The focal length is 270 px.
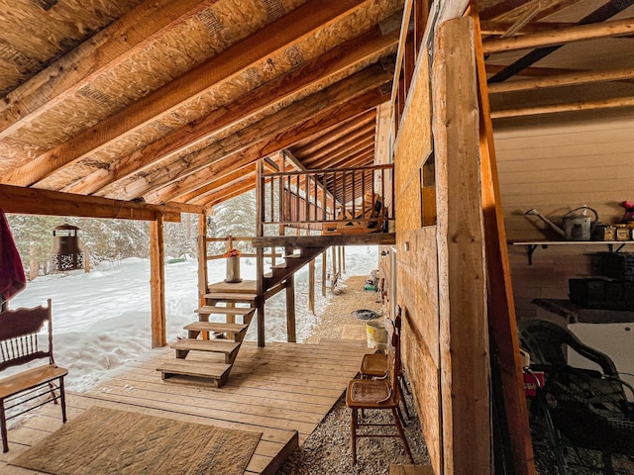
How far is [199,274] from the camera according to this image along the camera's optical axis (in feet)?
15.4

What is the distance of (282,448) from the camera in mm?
2211

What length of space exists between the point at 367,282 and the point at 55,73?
42.0 ft

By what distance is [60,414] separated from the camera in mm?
2861

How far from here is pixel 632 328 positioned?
2.63 meters

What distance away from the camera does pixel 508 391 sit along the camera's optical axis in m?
1.47

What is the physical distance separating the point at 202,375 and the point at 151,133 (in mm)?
2915

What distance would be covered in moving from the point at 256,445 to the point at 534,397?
223cm

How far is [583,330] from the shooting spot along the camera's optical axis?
2.68 m

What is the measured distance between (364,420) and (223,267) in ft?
58.1

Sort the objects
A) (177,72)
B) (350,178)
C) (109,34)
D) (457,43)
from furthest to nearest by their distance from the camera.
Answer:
(350,178), (177,72), (109,34), (457,43)

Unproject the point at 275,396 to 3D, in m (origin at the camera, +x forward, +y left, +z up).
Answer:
(3.06, 0.47, -1.80)

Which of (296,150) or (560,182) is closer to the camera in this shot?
(560,182)

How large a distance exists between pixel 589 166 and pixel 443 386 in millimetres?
3341

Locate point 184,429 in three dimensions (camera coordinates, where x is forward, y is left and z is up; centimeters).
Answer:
(248, 121, -177)

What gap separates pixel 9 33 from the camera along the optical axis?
1638 millimetres

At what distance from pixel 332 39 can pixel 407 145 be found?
1430mm

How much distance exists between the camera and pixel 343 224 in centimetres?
502

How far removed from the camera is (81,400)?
3.09 meters

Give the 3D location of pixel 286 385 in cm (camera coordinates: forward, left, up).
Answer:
(328, 37, -180)

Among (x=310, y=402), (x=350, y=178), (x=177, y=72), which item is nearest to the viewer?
(x=177, y=72)

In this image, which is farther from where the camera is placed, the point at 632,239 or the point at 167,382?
the point at 167,382

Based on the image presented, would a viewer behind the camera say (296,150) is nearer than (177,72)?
No
